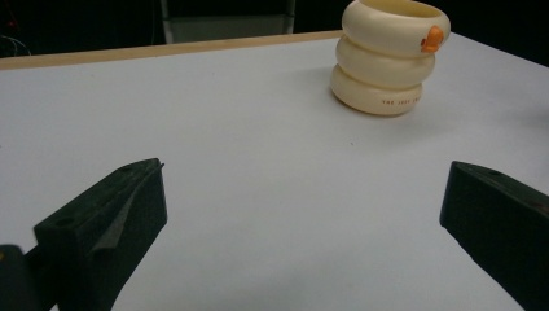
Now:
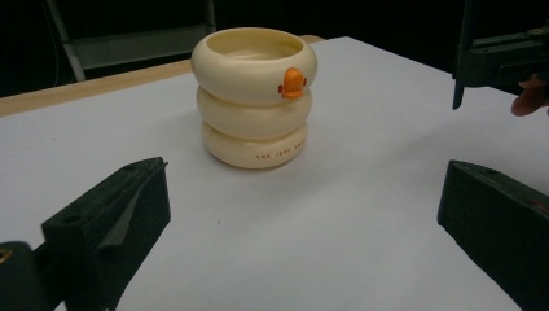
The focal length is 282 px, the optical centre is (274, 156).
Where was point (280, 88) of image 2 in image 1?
[423, 41]
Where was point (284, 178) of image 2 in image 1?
[399, 125]
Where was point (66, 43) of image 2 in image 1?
[165, 20]
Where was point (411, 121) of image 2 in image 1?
[515, 102]
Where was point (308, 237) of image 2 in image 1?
[425, 166]
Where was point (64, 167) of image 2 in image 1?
[224, 92]
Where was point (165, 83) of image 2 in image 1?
[284, 47]
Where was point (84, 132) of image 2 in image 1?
[231, 72]
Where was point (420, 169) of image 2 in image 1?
[525, 138]
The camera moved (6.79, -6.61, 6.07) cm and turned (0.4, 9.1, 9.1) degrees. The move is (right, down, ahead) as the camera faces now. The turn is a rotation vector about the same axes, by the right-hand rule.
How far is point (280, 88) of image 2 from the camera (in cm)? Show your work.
Same point in image 1: (423, 41)
Lens distortion: small
With the camera's turn undone = (423, 41) rotated by (-0.4, -9.1, -9.1) degrees = (352, 33)
Shift in x = 352 − 280 = 72 px
Pixels from centre = 352 − 274 = 78 px
Depth = (focal length × move right − pixels from centre × move ahead) / shift = (282 × 6.79 − 78 × 6.07) / 72 = (1914.78 − 473.46) / 72 = 1441.32 / 72 = 20.0 cm
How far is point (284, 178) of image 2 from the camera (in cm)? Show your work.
Same point in image 1: (399, 125)
Lens distortion: small
With the camera's turn undone = (399, 125) rotated by (-0.4, -9.1, -9.1) degrees = (343, 114)
Shift in y = 114 − 178 = -64 px
Pixels from centre = 114 − 156 = -42 px
Depth = (focal length × move down − pixels from centre × move ahead) / shift = (282 × (-6.61) − (-42) × 6.07) / (-64) = (-1864.02 − (-254.94)) / (-64) = -1609.08 / (-64) = 25.1 cm
